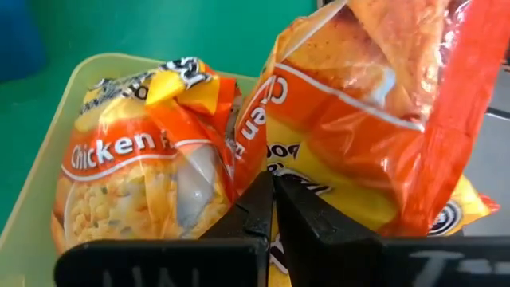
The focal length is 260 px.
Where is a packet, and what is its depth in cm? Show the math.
Location: (358, 122)
Edges: (266, 63), (478, 128)
Size in the image = √((478 - 266)² + (128 - 63)²) = 222 px
Real size ≈ 7.8 cm
Depth = focal length × real size / size in the image = 260 × 7.8 / 222 = 9.1 cm
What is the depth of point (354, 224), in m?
0.07
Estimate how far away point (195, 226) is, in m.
0.10
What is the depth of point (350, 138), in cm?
8.7
